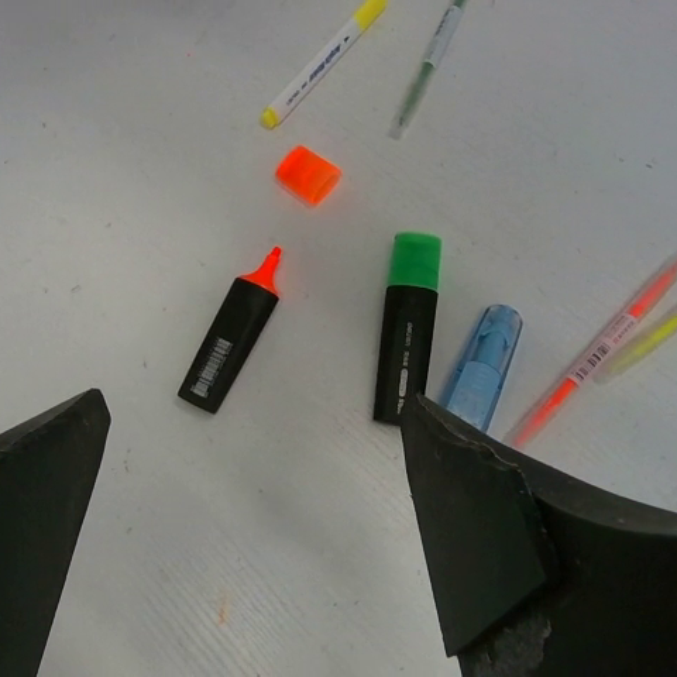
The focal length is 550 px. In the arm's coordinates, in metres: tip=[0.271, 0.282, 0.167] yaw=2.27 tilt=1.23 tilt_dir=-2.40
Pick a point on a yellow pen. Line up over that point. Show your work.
Yellow pen: at (674, 318)
Spot straight below the gripper: (293, 474)
Offset right in the picture ~ 0.201 m
Offset up in the picture ~ 0.079 m
Picture right, in the arm's axes = (cos(yaw), sin(yaw)) = (cos(2.27), sin(2.27)) = (-0.644, 0.765)
Picture up, in the arm's axes = (-sin(yaw), cos(yaw)) = (-0.765, -0.644)
Move = offset right * picture right + offset up * picture up = 0.201 * (-0.644, 0.765) + 0.079 * (-0.765, -0.644) = (-0.190, 0.103) m
Target = tip + move = (0.271, 0.282) + (-0.190, 0.103) = (0.081, 0.385) m
Length of the move = sqrt((-0.190)**2 + 0.103**2) = 0.216 m
Lined up already (within 0.02 m)? 0.216 >= 0.02, so no
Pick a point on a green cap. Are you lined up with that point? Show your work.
Green cap: at (418, 253)
Spot straight below the gripper: (293, 474)
Offset right in the picture ~ 0.069 m
Offset up in the picture ~ 0.115 m
Picture right, in the arm's axes = (cos(yaw), sin(yaw)) = (cos(2.27), sin(2.27)) = (-0.644, 0.765)
Picture up, in the arm's axes = (-sin(yaw), cos(yaw)) = (-0.765, -0.644)
Move = offset right * picture right + offset up * picture up = 0.069 * (-0.644, 0.765) + 0.115 * (-0.765, -0.644) = (-0.132, -0.021) m
Target = tip + move = (0.271, 0.282) + (-0.132, -0.021) = (0.139, 0.261) m
Length of the move = sqrt((-0.132)**2 + (-0.021)**2) = 0.134 m
Lined up (within 0.02 m)? 0.134 >= 0.02, so no
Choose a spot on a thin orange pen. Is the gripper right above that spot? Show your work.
Thin orange pen: at (621, 327)
Spot straight below the gripper: (293, 474)
Offset right in the picture ~ 0.171 m
Offset up in the picture ~ 0.073 m
Picture right, in the arm's axes = (cos(yaw), sin(yaw)) = (cos(2.27), sin(2.27)) = (-0.644, 0.765)
Picture up, in the arm's axes = (-sin(yaw), cos(yaw)) = (-0.765, -0.644)
Move = offset right * picture right + offset up * picture up = 0.171 * (-0.644, 0.765) + 0.073 * (-0.765, -0.644) = (-0.166, 0.084) m
Target = tip + move = (0.271, 0.282) + (-0.166, 0.084) = (0.105, 0.366) m
Length of the move = sqrt((-0.166)**2 + 0.084**2) = 0.186 m
Lined up (within 0.02 m)? 0.186 >= 0.02, so no
